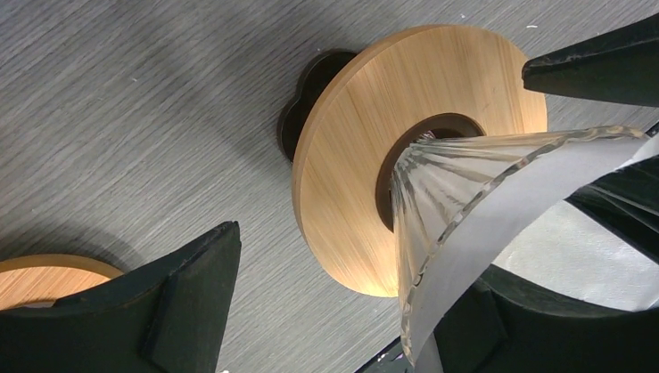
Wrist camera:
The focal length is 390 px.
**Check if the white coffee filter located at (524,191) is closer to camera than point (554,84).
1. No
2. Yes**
2

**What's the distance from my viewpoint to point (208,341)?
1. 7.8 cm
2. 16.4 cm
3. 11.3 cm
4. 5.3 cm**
3

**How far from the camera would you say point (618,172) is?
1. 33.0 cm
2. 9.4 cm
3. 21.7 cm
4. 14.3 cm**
2

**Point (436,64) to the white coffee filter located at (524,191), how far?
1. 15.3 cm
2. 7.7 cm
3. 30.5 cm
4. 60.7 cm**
2

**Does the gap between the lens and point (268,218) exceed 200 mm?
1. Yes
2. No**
1

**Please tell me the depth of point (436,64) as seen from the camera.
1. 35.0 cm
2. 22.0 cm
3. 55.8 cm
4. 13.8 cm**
4

